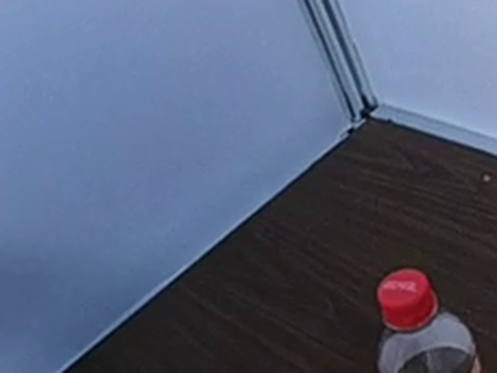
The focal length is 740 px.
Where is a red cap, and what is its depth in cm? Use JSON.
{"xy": [408, 304], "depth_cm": 39.5}
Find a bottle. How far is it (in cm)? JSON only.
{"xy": [428, 358], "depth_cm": 41.6}
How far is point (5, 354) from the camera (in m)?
0.75
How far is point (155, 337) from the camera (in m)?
0.72
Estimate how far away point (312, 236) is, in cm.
73.1
